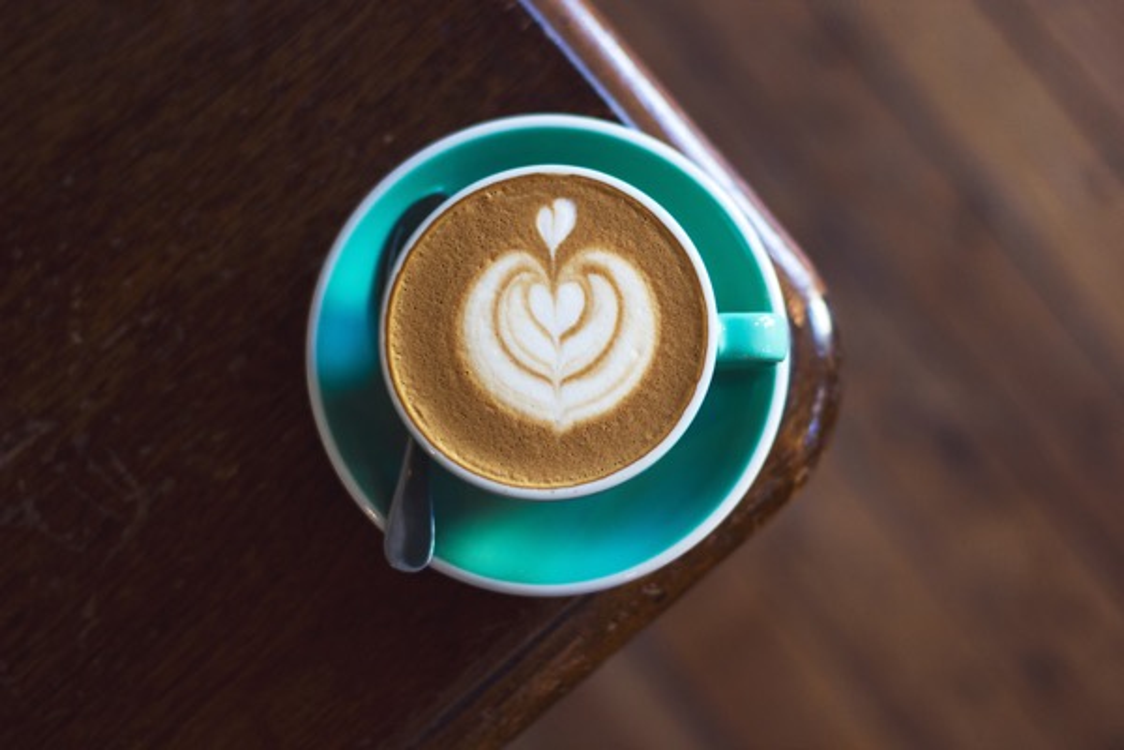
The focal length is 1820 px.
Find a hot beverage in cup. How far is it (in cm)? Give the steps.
Pixel: (547, 332)
Endpoints: (394, 392), (705, 272)
Size in the image = √((705 − 394)² + (392 − 272)²) = 333 px
Actual size ≈ 9.5 cm
Distance = focal length × actual size / size in the image = 1820 × 9.5 / 333 = 51.9 cm
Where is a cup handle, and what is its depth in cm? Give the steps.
Pixel: (752, 338)
Endpoints: (718, 342), (787, 336)
Size in the image = √((787 − 718)² + (342 − 336)²) = 69 px
Actual size ≈ 2.0 cm
Distance = focal length × actual size / size in the image = 1820 × 2.0 / 69 = 52.8 cm
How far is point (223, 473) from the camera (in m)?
0.564
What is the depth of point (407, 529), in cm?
52.8
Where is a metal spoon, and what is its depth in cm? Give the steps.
Pixel: (414, 460)
Endpoints: (407, 209), (411, 572)
Size in the image = √((411 − 407)² + (572 − 209)²) = 363 px
Actual size ≈ 10.5 cm
Distance = focal length × actual size / size in the image = 1820 × 10.5 / 363 = 52.6 cm
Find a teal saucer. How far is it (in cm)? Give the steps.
Pixel: (589, 520)
Endpoints: (405, 164), (671, 557)
Size in the image = √((671 − 405)² + (557 − 164)²) = 475 px
Actual size ≈ 14.1 cm
Distance = focal length × actual size / size in the image = 1820 × 14.1 / 475 = 54.0 cm
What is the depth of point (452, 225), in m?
0.521
